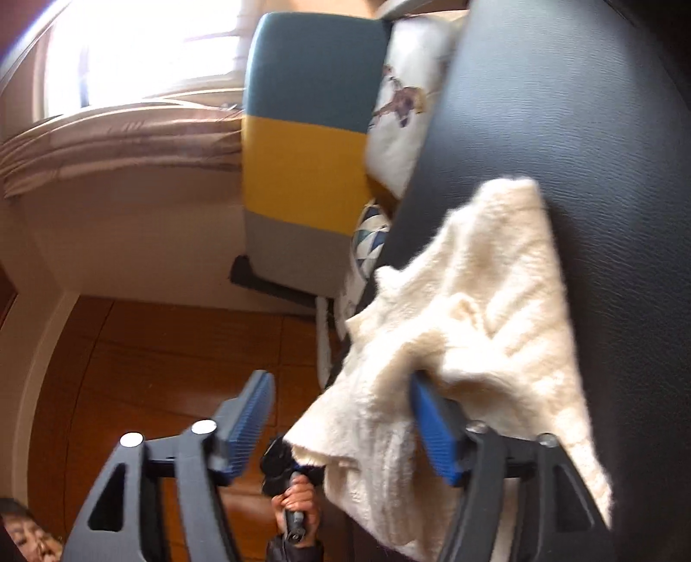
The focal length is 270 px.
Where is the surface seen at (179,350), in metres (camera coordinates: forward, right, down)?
(1.441, -0.999, 0.301)

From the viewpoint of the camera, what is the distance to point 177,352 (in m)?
1.429

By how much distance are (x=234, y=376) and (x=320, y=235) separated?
98.4 centimetres

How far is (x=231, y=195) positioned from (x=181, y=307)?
0.978 metres

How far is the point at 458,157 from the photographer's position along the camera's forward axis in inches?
7.00

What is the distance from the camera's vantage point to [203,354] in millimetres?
1465

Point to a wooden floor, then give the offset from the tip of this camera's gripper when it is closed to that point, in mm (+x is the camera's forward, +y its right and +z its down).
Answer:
[151, 346], offset (1274, -1217, 250)

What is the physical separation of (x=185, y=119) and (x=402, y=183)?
801mm

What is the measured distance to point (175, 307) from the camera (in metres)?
1.623

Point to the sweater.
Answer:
(475, 311)

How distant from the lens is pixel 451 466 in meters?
0.060

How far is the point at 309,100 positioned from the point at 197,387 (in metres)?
1.481

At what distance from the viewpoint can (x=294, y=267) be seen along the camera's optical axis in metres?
1.103

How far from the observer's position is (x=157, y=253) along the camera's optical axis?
4.163ft

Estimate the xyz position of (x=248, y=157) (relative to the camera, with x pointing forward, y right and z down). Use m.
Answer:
(0.773, -0.309, -0.492)

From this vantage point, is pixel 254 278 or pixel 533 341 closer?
pixel 533 341

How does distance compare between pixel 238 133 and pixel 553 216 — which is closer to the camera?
pixel 553 216

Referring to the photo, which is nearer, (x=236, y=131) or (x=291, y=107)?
(x=291, y=107)

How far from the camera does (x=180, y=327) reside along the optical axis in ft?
5.052

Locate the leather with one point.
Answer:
(562, 108)
